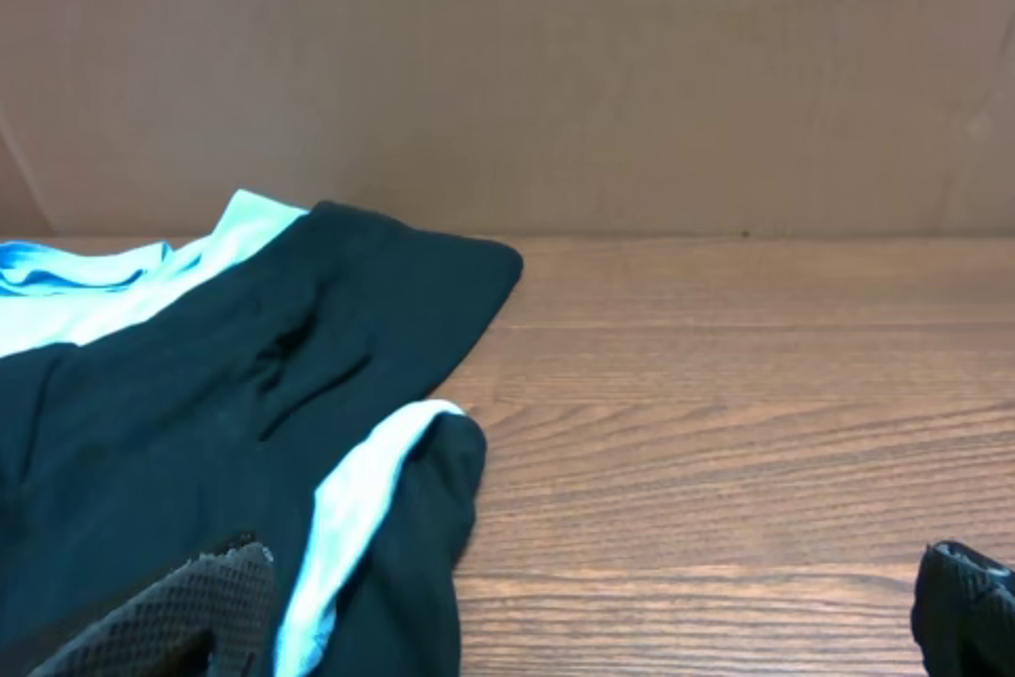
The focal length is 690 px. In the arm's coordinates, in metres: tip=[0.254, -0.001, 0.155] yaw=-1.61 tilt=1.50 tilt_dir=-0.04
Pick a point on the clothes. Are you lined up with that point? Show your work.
Clothes: at (150, 432)
Going straight down, the gripper lands: below the image
Error right in the image ≈ -0.208 m
Error up in the image ≈ 0.187 m
Image right, in the arm's axes = (cos(yaw), sin(yaw)) = (cos(-1.61), sin(-1.61)) = (-0.039, -0.999)
Image up, in the arm's axes = (-sin(yaw), cos(yaw)) = (0.999, -0.039)
Move = error right × image right + error up × image up = -0.208 × (-0.039, -0.999) + 0.187 × (0.999, -0.039) = (0.195, 0.200) m
New position = tip + move = (0.254, -0.001) + (0.195, 0.200) = (0.449, 0.199) m
Distance to move = √(0.195² + 0.200²) = 0.279 m
Lined up (within 0.02 m)? 0.279 ≥ 0.02, so no
